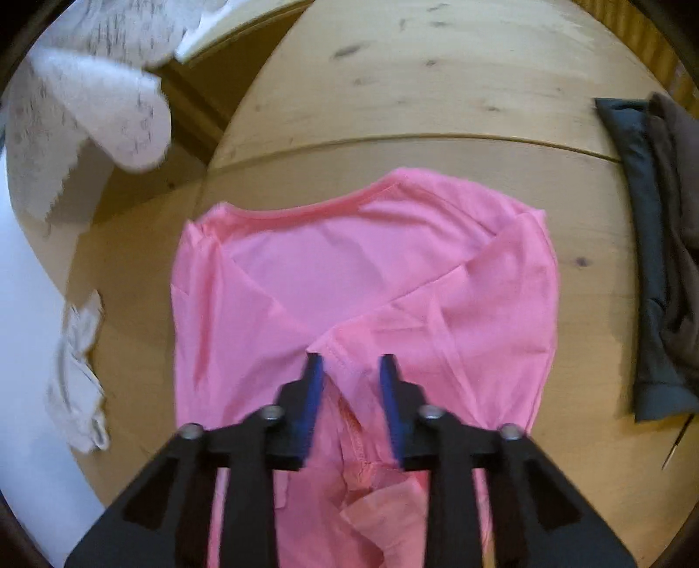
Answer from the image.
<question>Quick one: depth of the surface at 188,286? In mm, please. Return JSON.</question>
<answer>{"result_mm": 209}</answer>
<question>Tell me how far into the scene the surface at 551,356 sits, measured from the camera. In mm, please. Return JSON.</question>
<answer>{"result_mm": 123}</answer>
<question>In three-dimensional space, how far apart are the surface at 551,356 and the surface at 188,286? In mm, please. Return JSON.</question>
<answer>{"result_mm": 280}</answer>
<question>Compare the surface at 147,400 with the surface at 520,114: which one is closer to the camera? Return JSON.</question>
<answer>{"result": "surface at 520,114"}</answer>
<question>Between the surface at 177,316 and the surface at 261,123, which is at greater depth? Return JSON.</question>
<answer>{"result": "surface at 261,123"}</answer>
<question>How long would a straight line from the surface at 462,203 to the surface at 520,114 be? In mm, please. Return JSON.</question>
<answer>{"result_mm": 129}</answer>
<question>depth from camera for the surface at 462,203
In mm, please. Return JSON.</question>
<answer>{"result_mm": 161}</answer>
